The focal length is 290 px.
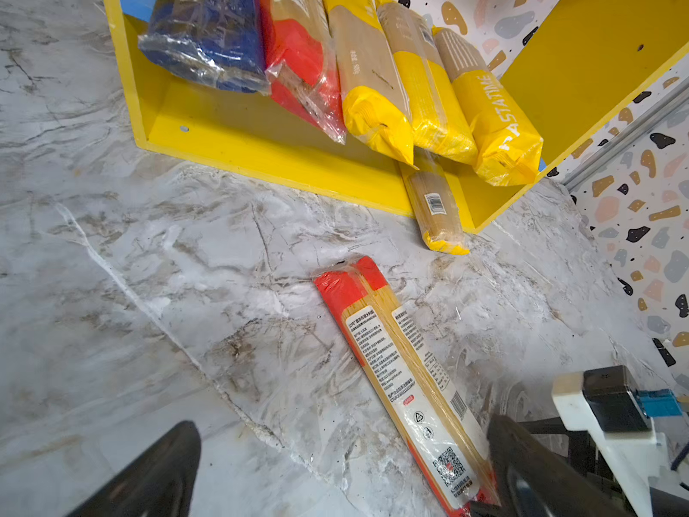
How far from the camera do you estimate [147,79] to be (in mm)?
315

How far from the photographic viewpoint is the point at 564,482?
0.203ft

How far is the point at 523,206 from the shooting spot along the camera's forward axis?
2.067ft

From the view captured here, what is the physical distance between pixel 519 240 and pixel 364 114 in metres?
0.458

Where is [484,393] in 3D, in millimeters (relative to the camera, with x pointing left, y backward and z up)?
(-173, -350, -157)

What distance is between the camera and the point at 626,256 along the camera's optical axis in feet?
2.235

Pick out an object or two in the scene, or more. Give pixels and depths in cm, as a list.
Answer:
- small yellow-ended pack [436,210]: 42.4 cm

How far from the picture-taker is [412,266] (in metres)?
0.413

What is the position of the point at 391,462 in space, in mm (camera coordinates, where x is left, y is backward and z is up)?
(-45, -270, -184)

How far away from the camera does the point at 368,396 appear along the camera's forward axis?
11.60 inches

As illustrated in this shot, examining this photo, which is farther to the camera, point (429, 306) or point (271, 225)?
point (429, 306)

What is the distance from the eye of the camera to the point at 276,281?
1.056 ft

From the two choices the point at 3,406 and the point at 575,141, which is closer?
the point at 3,406

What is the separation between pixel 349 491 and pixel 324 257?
22.6 cm

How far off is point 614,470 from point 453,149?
0.275 metres

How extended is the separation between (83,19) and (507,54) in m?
0.686

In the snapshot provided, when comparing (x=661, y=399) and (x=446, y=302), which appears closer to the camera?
(x=661, y=399)

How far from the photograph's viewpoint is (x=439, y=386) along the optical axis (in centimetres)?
29.7
